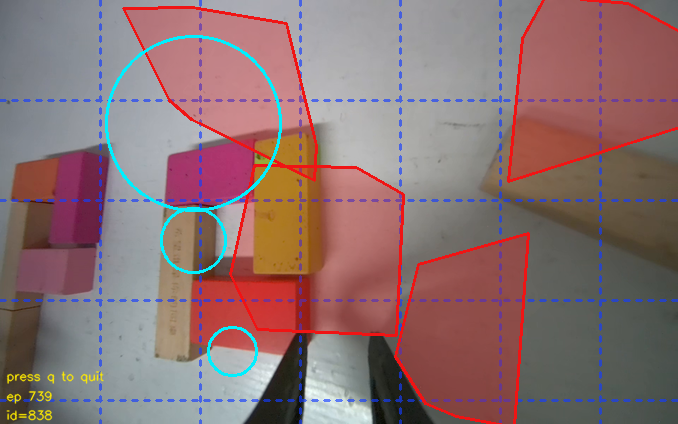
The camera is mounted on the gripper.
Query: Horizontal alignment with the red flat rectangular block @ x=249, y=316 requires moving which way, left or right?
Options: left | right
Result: left
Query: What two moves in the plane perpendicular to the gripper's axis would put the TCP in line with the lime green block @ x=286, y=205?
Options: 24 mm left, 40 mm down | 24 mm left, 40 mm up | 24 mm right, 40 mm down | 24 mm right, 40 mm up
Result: 24 mm left, 40 mm up
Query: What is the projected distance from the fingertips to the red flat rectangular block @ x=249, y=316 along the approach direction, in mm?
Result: 16 mm
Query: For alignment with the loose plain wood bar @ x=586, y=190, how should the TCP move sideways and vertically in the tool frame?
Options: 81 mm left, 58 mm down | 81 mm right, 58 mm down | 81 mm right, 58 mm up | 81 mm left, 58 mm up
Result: 81 mm right, 58 mm up
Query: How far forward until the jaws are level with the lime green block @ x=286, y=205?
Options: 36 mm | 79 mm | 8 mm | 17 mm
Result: 36 mm
